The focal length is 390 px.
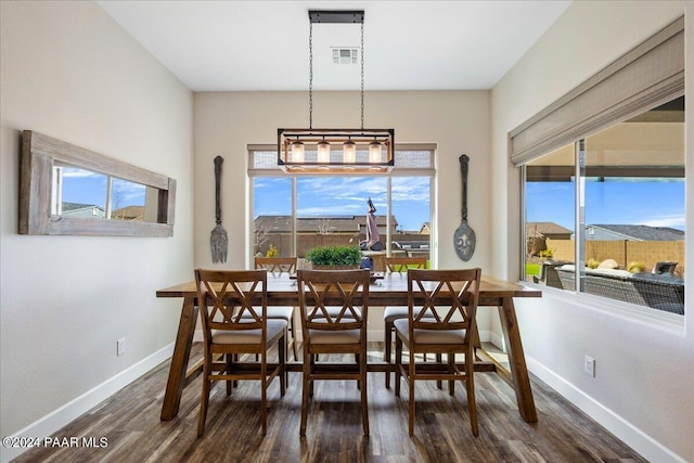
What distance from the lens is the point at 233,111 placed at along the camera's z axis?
4.46 m

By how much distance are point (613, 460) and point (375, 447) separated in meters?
1.26

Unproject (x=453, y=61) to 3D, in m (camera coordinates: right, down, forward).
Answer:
(1.02, -1.63, 3.71)

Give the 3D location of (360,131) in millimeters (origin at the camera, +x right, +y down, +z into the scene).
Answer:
(107, -787, 3053)

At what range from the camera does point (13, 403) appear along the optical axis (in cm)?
209

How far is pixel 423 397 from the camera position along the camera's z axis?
2877mm

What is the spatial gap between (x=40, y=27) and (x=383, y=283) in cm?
269

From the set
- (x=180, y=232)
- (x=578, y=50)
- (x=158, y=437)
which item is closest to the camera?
(x=158, y=437)

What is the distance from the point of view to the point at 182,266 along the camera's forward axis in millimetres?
4160

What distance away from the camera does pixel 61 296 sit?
2455 mm

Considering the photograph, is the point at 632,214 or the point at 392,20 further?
the point at 392,20

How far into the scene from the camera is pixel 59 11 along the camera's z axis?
2443mm

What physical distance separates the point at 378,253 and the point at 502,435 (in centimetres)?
249

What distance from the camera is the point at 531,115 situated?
136 inches

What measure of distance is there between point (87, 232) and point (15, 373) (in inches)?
36.6

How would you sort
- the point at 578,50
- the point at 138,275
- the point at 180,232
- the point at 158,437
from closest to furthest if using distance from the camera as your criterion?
the point at 158,437, the point at 578,50, the point at 138,275, the point at 180,232

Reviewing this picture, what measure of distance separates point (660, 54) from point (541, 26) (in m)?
1.27

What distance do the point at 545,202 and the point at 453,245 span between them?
3.98 ft

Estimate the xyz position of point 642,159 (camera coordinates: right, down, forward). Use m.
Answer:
(1.78, -0.43, 2.32)

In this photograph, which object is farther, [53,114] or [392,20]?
[392,20]

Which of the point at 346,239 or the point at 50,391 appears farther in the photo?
the point at 346,239

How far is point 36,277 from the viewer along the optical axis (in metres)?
2.27

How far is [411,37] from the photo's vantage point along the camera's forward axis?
3.27m
